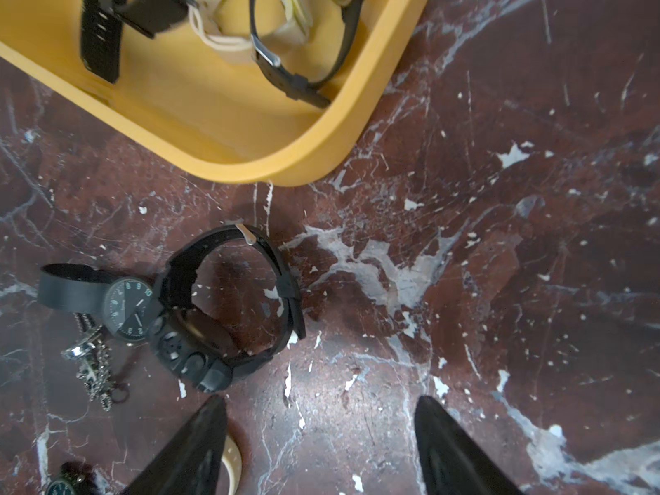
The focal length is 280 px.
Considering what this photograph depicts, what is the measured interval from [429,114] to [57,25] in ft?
0.792

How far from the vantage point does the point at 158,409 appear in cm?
18.0

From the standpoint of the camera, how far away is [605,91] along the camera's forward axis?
0.427 feet

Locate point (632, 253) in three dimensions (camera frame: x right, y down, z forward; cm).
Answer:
(13.1, 0.2, 12.7)

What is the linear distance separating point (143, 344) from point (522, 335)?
0.223m

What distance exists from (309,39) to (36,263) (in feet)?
0.826

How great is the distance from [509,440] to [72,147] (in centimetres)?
32.2

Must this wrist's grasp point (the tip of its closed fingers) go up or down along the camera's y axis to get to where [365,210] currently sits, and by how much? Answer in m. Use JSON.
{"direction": "up", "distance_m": 0.070}

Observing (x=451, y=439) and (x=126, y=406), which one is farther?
(x=126, y=406)

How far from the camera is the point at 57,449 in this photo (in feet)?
0.652

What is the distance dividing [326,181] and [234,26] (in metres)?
0.104

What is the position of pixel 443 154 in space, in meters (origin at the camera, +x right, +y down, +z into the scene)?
(0.057, -0.044, 0.144)

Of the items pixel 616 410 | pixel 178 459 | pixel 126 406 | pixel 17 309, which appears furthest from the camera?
pixel 17 309

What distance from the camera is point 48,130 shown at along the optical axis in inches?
8.01

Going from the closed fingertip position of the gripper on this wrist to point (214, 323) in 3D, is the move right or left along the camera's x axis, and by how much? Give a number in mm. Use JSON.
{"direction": "left", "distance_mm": 63}

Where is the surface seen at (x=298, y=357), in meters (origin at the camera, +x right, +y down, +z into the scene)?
(-0.018, 0.059, 0.159)

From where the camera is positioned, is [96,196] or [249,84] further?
[96,196]

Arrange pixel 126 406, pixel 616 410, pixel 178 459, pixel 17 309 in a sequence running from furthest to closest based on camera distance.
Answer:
pixel 17 309 > pixel 126 406 > pixel 616 410 > pixel 178 459

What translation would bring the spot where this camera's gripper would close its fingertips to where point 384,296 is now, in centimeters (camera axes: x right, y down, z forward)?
(3.2, -2.7, 5.5)

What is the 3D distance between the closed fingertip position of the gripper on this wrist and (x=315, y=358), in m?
0.063

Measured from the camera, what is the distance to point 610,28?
0.130m

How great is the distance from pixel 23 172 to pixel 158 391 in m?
0.195

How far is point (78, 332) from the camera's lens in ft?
0.642

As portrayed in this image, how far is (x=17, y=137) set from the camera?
0.211m

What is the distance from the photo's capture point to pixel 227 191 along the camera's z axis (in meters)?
0.170

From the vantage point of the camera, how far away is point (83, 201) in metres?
0.195
